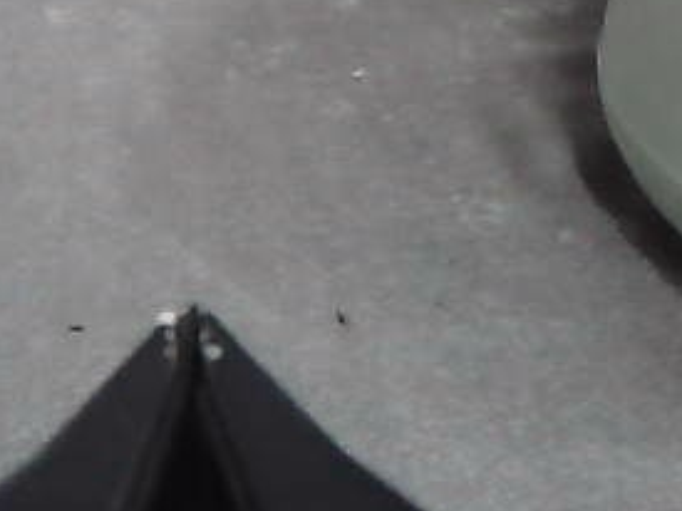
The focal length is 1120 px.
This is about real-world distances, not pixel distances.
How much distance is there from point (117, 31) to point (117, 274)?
5.91 inches

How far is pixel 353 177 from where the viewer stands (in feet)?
1.21

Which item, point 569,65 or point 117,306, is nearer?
point 117,306

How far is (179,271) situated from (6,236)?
0.182ft

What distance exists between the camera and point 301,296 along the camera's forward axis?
0.32m

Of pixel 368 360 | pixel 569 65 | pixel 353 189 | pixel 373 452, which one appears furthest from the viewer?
pixel 569 65

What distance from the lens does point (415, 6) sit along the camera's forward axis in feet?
1.53

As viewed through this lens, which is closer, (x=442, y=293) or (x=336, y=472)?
(x=336, y=472)

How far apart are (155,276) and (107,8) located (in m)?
0.17

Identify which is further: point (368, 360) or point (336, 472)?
point (368, 360)

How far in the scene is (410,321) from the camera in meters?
0.32

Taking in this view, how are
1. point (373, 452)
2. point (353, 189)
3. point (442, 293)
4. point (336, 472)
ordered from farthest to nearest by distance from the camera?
point (353, 189), point (442, 293), point (373, 452), point (336, 472)

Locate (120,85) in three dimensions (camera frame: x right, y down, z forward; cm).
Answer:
(-8.0, -6.2, 40.4)

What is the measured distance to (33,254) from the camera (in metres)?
0.33

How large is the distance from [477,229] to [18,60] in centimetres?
18.7

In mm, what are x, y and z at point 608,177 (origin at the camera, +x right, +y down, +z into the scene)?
(85, -26, 376)

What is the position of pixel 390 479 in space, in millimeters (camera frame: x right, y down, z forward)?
(11, 52, 274)

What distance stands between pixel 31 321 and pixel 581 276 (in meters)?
0.16

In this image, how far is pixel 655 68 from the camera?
12.35 inches

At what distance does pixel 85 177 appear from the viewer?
1.174 feet

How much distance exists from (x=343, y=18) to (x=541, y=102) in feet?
0.31

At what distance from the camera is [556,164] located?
0.38 metres

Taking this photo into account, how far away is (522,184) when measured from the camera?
0.37 metres
